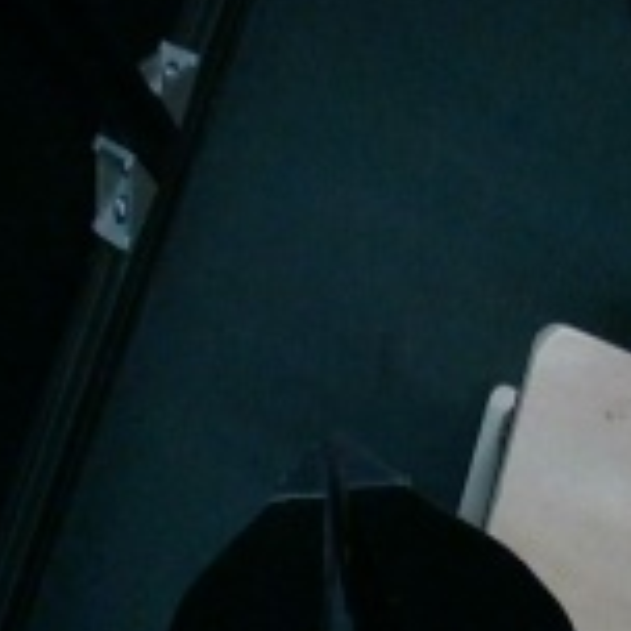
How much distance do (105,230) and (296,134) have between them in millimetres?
92

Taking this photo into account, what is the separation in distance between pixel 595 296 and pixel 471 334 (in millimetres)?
53

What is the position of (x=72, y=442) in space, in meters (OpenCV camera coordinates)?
(-0.110, 0.043, 0.292)

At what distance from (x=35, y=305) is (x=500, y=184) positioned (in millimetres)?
204

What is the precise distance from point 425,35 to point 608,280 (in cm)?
11.5

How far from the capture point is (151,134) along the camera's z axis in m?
0.294

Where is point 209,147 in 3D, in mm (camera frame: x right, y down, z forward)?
(-50, -59, 311)

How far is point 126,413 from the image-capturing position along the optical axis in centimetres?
30.1

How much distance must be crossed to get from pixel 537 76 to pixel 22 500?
270 millimetres

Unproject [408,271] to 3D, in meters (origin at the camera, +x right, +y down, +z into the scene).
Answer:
(0.041, -0.014, 0.290)

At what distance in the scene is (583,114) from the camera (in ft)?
0.943

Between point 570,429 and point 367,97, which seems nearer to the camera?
point 570,429

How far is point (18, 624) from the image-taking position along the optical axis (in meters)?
0.293

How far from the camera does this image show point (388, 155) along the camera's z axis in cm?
29.8

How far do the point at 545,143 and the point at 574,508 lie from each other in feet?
0.514

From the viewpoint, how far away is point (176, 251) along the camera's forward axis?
1.007ft

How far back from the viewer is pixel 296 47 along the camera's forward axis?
311 mm

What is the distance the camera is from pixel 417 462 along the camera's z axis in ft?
0.918

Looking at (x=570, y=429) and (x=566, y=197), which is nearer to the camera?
(x=570, y=429)

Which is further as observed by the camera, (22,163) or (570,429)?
(22,163)

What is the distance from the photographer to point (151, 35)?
290 millimetres
